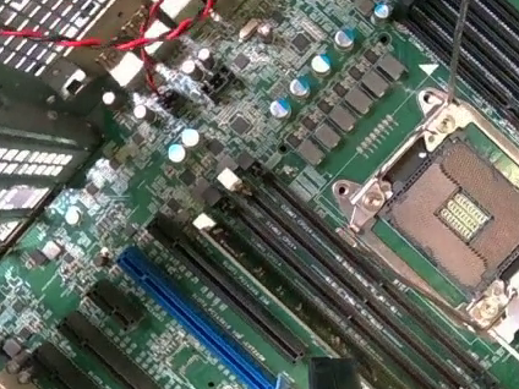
camera to the empty processor socket distance pls
215 millimeters
Tell me how wide the empty processor socket is.
59 millimeters
